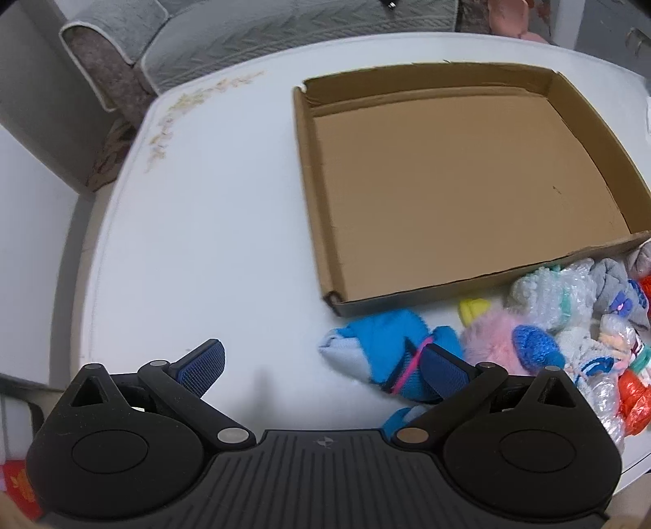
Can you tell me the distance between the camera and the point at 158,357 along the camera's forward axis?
22.7 cm

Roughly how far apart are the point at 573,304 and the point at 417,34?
0.426 m

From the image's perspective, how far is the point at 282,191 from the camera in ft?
0.854

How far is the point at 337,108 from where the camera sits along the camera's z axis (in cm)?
27.8

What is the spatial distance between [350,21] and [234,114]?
2.404 feet

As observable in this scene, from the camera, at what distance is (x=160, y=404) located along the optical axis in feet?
0.249

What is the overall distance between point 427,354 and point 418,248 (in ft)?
0.346

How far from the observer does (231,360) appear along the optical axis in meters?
0.216

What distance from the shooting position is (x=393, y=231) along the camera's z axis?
223 mm

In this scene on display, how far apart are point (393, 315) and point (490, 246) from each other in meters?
0.102

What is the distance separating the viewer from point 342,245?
0.227 metres

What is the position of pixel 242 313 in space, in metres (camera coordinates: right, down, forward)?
(-0.063, 0.023, 0.228)

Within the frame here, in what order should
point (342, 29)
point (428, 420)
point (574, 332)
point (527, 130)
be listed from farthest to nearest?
1. point (342, 29)
2. point (527, 130)
3. point (574, 332)
4. point (428, 420)

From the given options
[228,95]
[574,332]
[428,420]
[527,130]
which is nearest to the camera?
[428,420]

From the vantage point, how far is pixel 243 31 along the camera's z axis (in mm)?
687

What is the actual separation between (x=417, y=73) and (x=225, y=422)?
326mm

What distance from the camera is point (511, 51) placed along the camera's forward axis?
298 millimetres

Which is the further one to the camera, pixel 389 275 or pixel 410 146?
pixel 410 146

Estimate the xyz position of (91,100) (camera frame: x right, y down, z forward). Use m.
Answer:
(-1.239, -0.967, 1.049)

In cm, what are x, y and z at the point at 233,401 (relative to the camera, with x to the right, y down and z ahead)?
(-6.6, 8.5, 20.5)

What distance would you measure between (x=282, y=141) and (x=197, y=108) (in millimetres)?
175

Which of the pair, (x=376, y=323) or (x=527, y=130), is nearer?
(x=376, y=323)

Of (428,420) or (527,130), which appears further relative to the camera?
(527,130)
